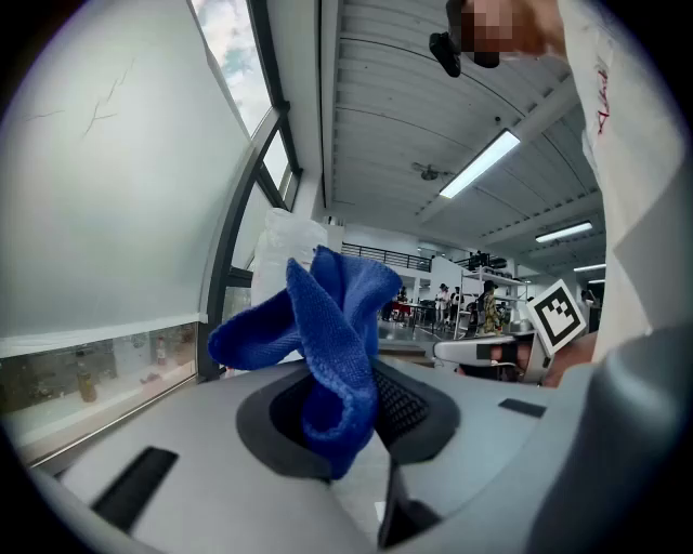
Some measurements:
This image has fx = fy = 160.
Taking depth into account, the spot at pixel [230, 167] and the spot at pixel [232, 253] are 0.54 m apart.
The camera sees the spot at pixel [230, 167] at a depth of 0.76 m.
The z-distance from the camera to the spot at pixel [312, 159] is 1.71 m.
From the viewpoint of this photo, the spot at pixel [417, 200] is 2.64 m away.
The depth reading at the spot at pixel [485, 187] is 1.82 m.
